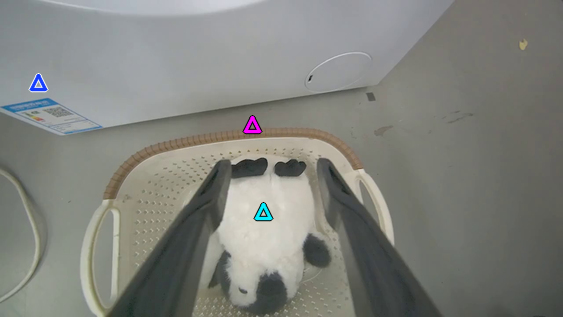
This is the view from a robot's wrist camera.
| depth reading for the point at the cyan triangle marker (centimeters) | 26 |
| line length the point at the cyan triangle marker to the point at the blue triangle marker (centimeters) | 31 |
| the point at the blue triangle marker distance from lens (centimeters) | 24 |
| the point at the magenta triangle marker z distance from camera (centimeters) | 42 |
